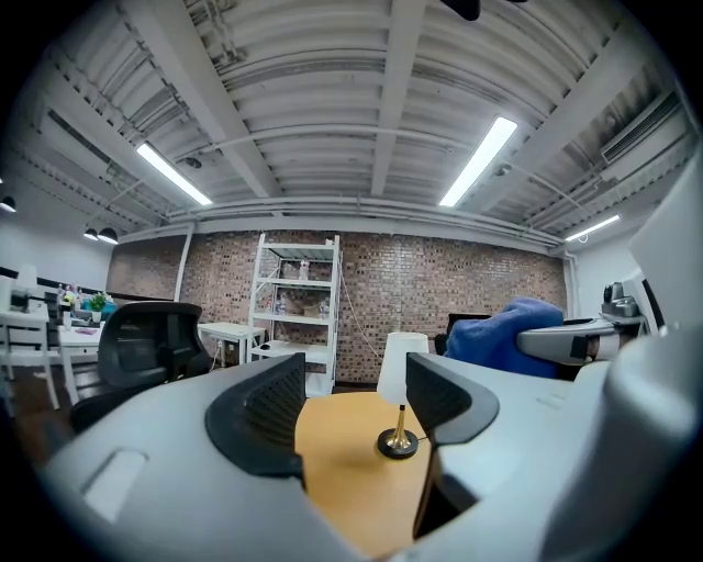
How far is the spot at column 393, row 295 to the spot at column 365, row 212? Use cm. 128.2 centimeters
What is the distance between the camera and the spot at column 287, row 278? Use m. 2.370 meters
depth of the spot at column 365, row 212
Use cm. 230.2 centimeters
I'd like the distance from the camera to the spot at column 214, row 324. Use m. 1.959 meters
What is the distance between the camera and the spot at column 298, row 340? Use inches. 86.4 inches
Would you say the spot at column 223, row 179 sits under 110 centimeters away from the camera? no
